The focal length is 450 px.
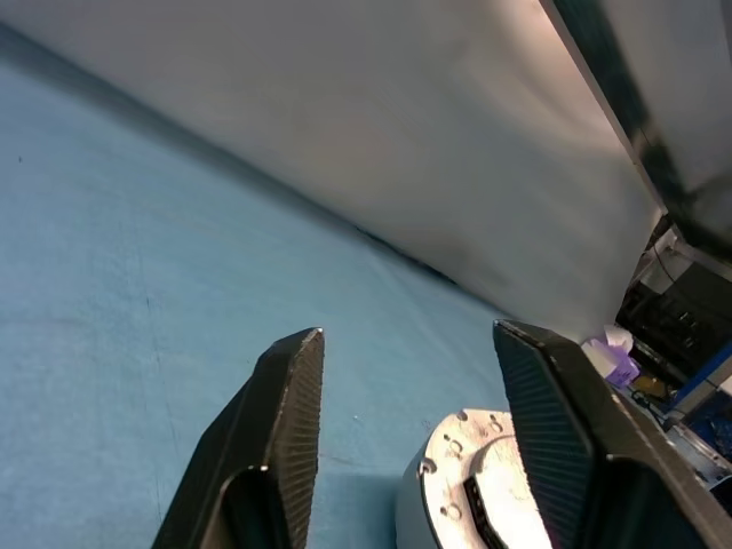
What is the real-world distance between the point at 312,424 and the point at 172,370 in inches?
5.35

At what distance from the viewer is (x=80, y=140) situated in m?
0.328

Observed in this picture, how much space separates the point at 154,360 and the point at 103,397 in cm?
3.1

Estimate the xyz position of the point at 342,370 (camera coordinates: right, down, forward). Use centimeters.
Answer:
(-1.4, 5.7, 28.3)

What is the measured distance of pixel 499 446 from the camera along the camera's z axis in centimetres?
18.2

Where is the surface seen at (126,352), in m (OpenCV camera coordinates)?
(-0.103, 0.032, 0.194)

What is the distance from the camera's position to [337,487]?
7.89 inches

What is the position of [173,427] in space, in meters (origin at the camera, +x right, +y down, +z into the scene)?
(-0.076, 0.058, 0.177)

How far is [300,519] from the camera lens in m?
0.074

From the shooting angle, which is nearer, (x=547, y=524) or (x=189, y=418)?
(x=547, y=524)

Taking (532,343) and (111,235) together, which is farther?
(111,235)

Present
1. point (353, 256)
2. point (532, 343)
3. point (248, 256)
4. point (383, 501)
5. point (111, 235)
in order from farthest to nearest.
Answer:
1. point (353, 256)
2. point (248, 256)
3. point (111, 235)
4. point (383, 501)
5. point (532, 343)

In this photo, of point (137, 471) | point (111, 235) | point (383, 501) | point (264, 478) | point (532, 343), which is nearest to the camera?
point (264, 478)

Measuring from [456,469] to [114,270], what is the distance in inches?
7.60

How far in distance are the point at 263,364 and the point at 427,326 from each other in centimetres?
38.2

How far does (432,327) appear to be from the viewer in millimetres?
462

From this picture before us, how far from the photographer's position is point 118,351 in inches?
7.58

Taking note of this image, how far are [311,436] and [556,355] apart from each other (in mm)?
48

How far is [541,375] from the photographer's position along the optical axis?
7.9cm

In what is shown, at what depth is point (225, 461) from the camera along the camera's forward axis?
65 millimetres

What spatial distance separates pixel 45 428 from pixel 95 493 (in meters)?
0.029

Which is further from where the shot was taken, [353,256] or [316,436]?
[353,256]

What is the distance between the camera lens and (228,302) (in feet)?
0.884
